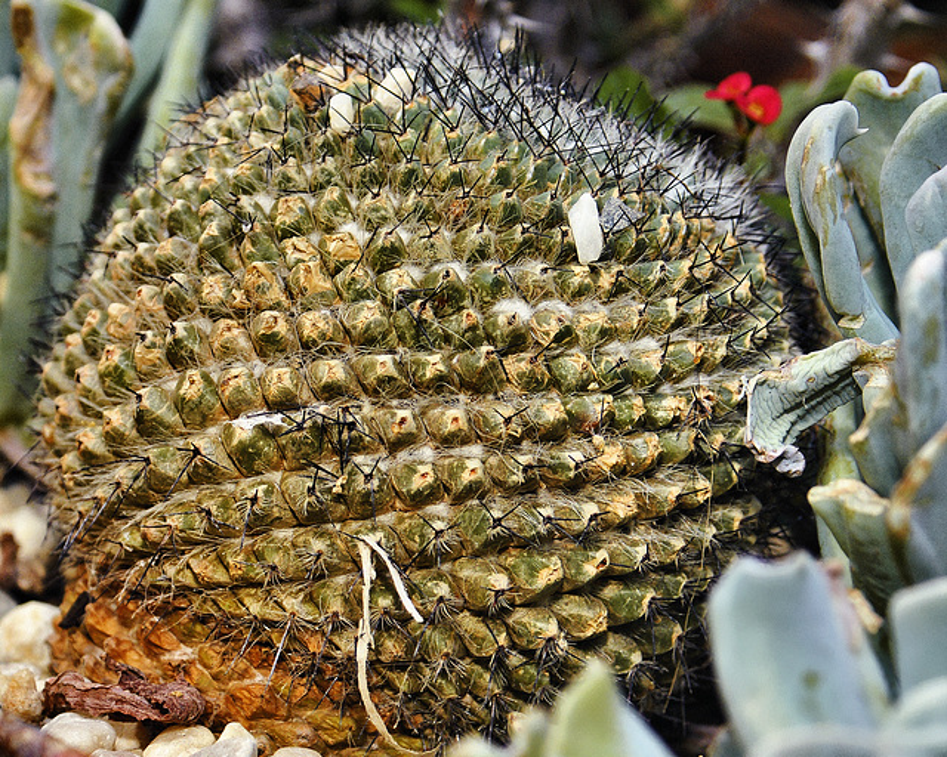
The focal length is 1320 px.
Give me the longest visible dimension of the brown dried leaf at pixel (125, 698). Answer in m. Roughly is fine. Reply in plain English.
I'd guess 0.03 meters.
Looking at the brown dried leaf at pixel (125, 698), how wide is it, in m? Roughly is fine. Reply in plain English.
I'd estimate 0.01 meters.
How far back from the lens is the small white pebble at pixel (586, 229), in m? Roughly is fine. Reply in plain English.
Estimated at 0.28 meters.
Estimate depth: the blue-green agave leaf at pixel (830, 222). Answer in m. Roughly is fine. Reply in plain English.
I'd say 0.26 meters.
